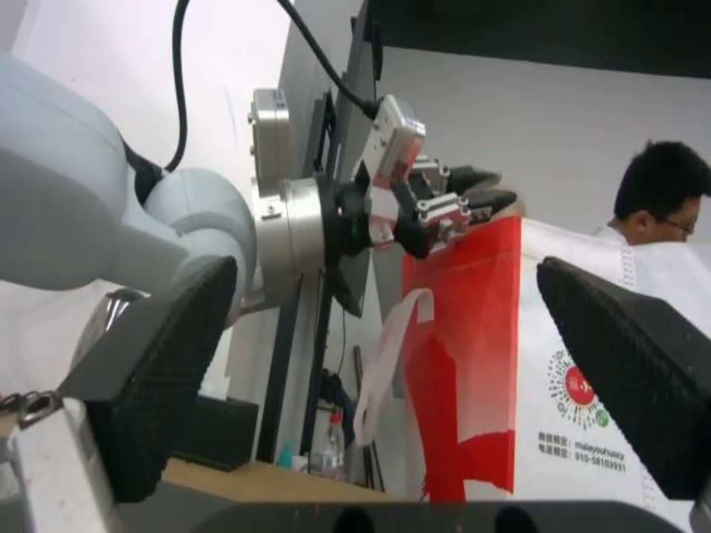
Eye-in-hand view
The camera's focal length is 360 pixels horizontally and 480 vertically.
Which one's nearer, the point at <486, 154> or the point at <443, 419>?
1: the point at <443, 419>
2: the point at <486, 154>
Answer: 1
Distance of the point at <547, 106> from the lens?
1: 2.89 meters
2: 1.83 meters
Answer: 1
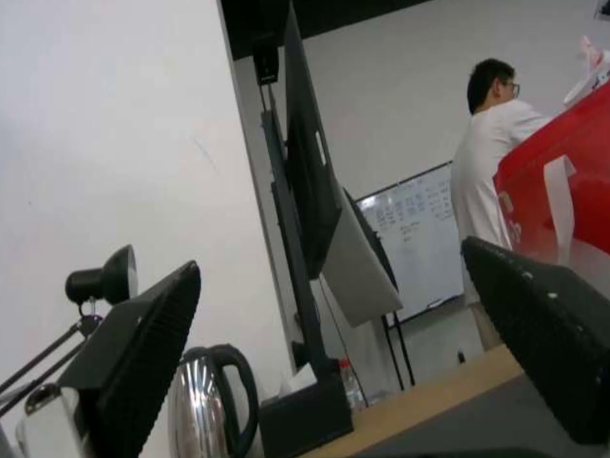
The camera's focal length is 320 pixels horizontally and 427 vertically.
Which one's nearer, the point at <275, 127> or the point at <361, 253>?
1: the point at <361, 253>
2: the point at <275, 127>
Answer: 2
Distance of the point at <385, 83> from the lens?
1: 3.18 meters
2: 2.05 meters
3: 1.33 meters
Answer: 1
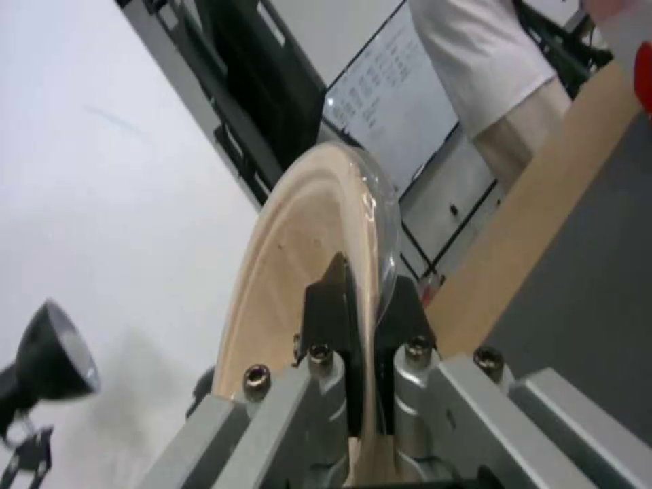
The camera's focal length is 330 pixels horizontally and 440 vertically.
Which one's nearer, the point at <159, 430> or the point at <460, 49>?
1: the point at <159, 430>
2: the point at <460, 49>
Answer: 1
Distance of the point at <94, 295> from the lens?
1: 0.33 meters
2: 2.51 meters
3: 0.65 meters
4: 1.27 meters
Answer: 3
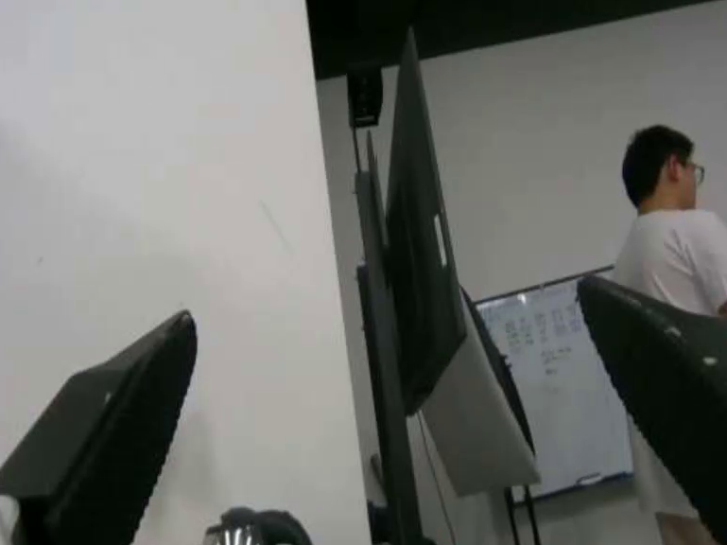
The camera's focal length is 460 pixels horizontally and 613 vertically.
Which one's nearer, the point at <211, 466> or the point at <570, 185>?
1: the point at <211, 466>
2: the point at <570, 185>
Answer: 1
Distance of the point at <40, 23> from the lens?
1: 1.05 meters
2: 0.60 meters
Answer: 1
